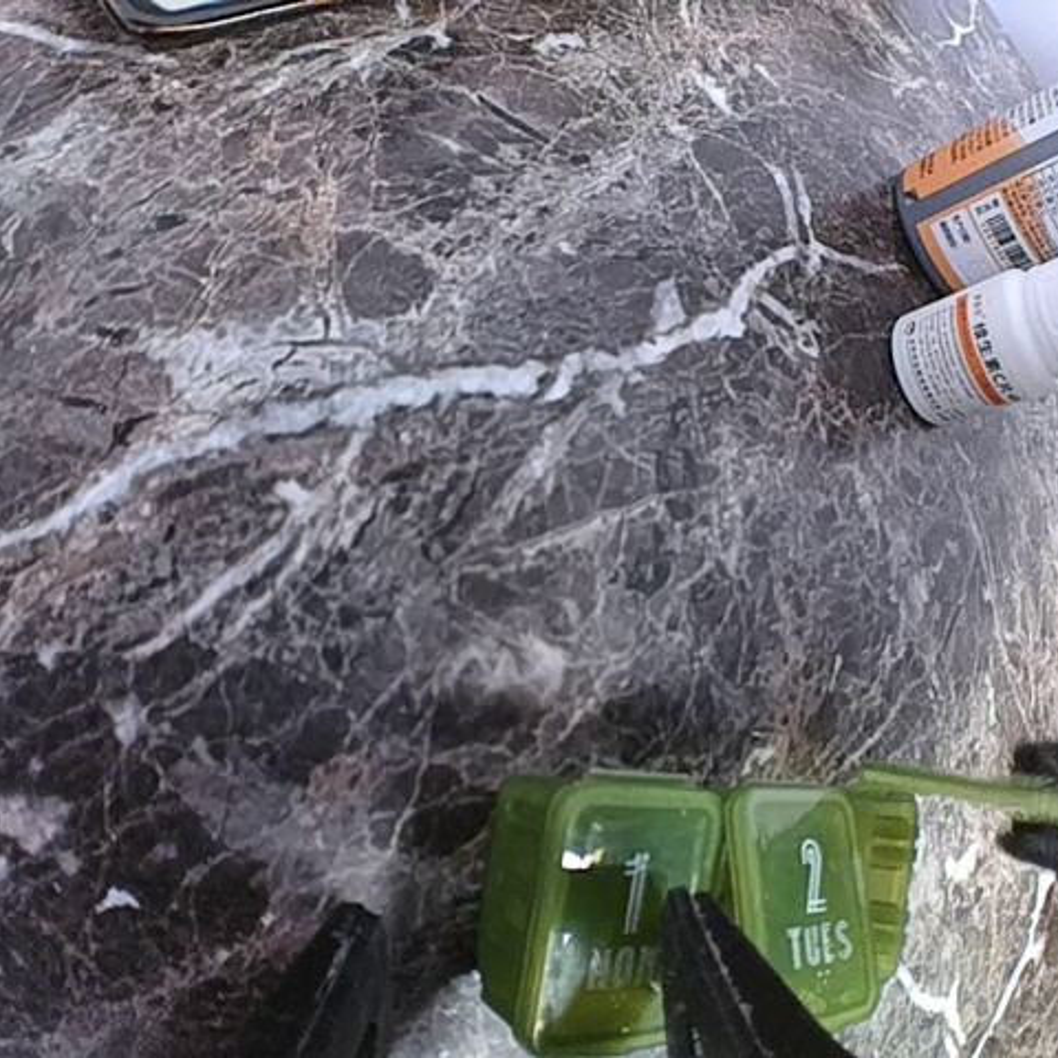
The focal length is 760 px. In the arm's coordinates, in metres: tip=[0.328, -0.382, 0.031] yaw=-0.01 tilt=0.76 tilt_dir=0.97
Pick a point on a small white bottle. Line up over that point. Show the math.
Small white bottle: pixel (1019, 336)
Going straight down, the gripper lands at: (526, 933)
Error right in the picture: about 0.121 m
Error up in the picture: about 0.106 m
Picture right, in the arm's axes = (cos(yaw), sin(yaw)) = (cos(-0.01), sin(-0.01)) = (1.000, -0.010)
Picture up, in the arm's axes = (-sin(yaw), cos(yaw)) = (0.010, 1.000)
Move = error right * picture right + error up * picture up = 0.121 * (1.000, -0.010) + 0.106 * (0.010, 1.000) = (0.122, 0.105) m
Goal = tip + move = (0.328, -0.382) + (0.122, 0.105) = (0.450, -0.277) m
Length of the move = sqrt(0.122^2 + 0.105^2) = 0.161 m
Lined up already (within 0.02 m)? 0.161 >= 0.02, so no
